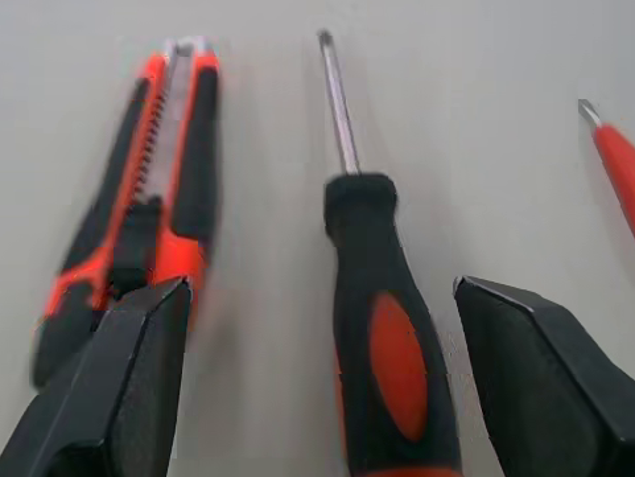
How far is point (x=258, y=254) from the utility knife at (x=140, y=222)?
Roughly 0.036 m in a straight line.
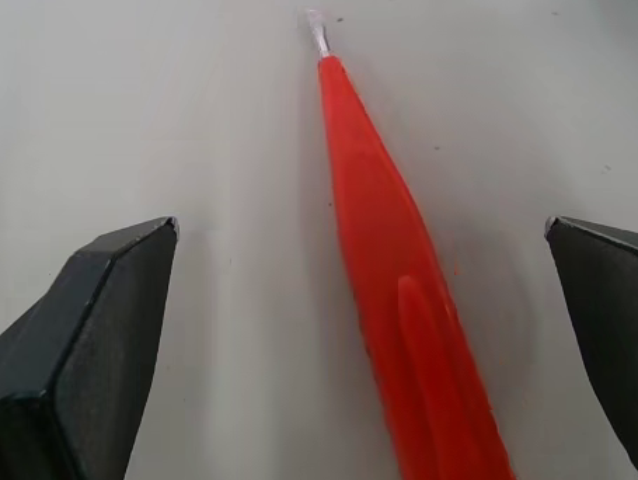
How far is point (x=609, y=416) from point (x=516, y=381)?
Roughly 0.019 m in a straight line.
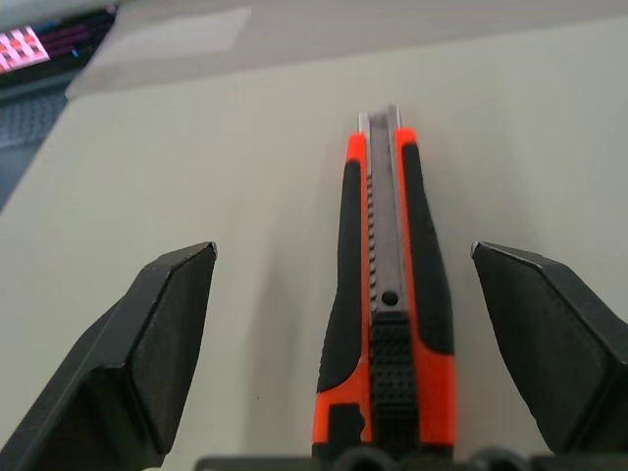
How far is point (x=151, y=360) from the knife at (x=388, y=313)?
Roughly 0.059 m in a straight line.
